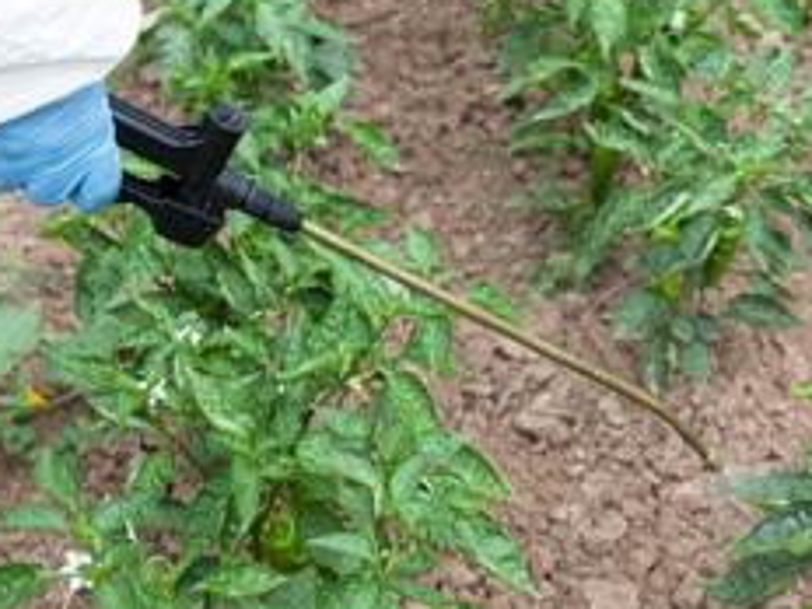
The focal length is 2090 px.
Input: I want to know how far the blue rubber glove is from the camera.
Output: Around 4.6 feet.
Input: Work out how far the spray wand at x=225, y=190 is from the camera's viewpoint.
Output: Maybe 5.1 feet.
